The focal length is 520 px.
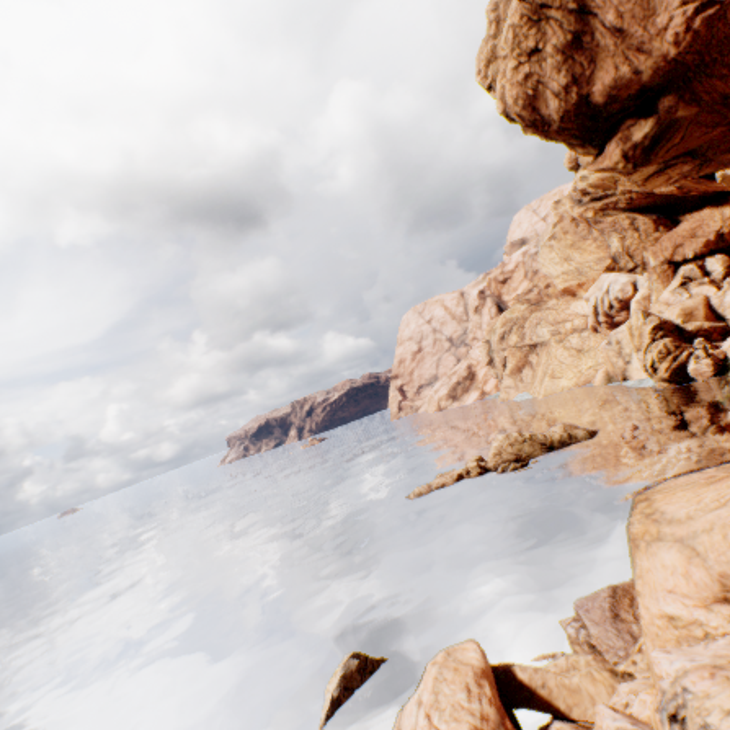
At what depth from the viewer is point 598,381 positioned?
73.8 m

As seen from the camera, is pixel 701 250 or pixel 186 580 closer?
pixel 186 580

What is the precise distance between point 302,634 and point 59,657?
23400mm

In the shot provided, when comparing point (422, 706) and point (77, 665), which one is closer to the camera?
point (422, 706)

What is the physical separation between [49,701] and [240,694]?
614 inches

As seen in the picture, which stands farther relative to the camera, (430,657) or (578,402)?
(578,402)

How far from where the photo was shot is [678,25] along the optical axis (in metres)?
25.4

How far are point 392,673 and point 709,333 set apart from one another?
51.7 m

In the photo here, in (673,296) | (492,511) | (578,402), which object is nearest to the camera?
(492,511)

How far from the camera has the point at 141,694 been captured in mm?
25996

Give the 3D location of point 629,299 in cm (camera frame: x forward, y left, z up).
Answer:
(7315, -3523, 858)

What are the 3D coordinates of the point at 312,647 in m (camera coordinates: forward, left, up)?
(24.82, 2.61, -13.75)

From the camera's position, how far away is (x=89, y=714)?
25.8 meters

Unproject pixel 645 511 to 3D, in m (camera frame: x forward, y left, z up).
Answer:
(8.06, -4.17, -2.22)

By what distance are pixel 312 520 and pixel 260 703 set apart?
31434 millimetres

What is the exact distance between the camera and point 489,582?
25429 mm

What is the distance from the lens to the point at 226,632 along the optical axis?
3053 centimetres

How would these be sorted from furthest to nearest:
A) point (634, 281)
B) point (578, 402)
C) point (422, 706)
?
point (634, 281) → point (578, 402) → point (422, 706)

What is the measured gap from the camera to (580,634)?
53.4 feet

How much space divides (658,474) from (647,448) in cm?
630

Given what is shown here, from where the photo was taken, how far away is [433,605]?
2503 cm

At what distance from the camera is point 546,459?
4424 cm

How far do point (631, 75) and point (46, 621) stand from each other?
213 ft
